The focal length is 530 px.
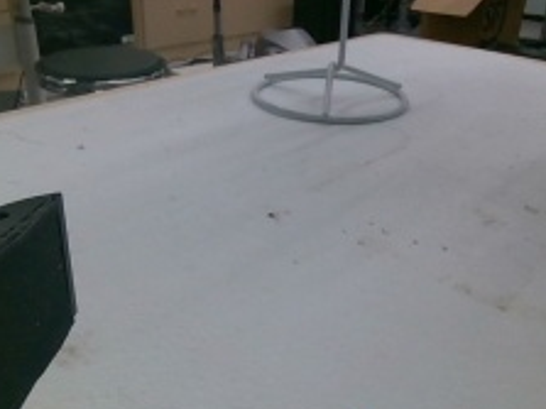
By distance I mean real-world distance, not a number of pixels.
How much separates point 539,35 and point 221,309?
2773 millimetres

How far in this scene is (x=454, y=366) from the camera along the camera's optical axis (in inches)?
7.66

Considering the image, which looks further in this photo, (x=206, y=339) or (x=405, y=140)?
(x=405, y=140)

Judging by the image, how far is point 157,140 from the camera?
0.373 metres

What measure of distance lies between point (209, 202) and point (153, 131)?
11.8cm

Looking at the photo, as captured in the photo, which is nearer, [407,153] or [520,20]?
[407,153]

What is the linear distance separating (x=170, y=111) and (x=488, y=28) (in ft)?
7.352

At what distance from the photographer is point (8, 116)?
1.335ft

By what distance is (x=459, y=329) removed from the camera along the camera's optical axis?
21.2 centimetres

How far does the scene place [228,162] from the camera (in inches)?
13.53

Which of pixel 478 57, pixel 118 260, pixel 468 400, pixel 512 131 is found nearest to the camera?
pixel 468 400

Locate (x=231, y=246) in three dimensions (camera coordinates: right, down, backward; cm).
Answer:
(-2.0, 2.0, -26.0)

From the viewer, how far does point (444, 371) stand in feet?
0.630

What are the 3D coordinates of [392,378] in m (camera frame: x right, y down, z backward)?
(0.042, 0.061, -0.188)

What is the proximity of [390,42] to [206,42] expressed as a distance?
2541mm

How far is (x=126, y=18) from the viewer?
2.793 metres

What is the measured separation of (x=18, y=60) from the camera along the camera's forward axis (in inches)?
76.56

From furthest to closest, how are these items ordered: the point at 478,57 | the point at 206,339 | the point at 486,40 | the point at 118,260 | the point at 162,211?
the point at 486,40
the point at 478,57
the point at 162,211
the point at 118,260
the point at 206,339

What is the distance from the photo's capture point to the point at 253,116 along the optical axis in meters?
0.423

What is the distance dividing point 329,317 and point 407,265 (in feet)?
0.177

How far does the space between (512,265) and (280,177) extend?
14.0 centimetres

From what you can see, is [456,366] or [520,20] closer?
[456,366]

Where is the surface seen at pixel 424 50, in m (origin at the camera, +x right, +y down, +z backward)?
(0.188, -0.192, -0.653)
